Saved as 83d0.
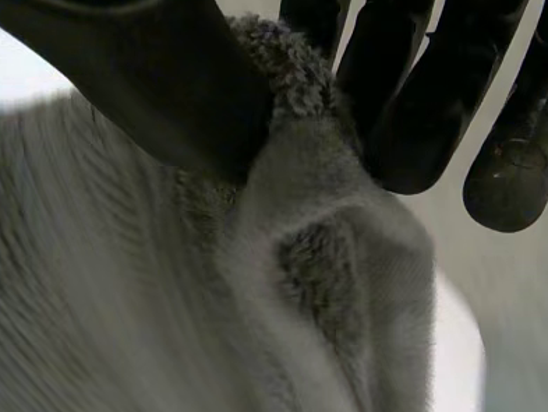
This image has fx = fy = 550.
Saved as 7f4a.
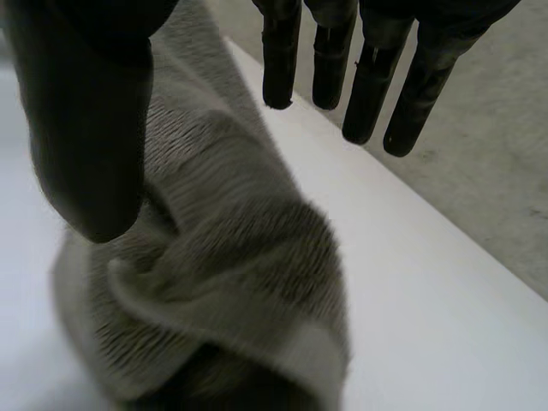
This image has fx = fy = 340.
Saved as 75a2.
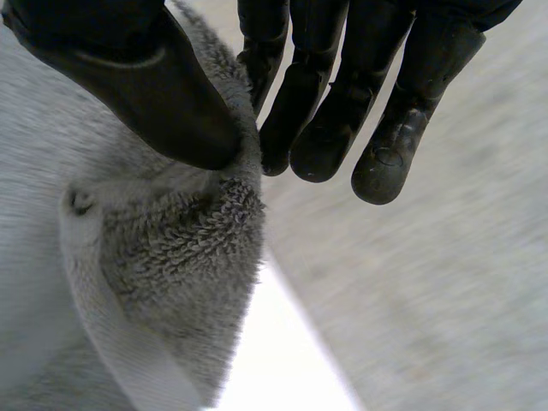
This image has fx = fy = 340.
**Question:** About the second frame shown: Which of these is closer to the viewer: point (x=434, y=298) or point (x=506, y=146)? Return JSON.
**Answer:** {"answer": "point (x=434, y=298)"}

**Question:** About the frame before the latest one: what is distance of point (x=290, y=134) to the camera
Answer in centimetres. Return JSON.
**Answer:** {"answer_cm": 59.1}

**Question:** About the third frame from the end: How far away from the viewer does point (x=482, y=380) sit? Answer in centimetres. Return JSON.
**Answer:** {"answer_cm": 57.3}

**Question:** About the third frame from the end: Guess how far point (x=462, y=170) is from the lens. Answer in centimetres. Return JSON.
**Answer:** {"answer_cm": 58.7}

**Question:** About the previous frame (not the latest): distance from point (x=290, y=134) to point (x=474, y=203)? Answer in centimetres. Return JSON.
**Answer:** {"answer_cm": 37.6}

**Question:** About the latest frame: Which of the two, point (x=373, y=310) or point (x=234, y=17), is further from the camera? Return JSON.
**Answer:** {"answer": "point (x=234, y=17)"}

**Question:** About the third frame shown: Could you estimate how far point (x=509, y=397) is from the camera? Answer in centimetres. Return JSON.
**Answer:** {"answer_cm": 47.5}

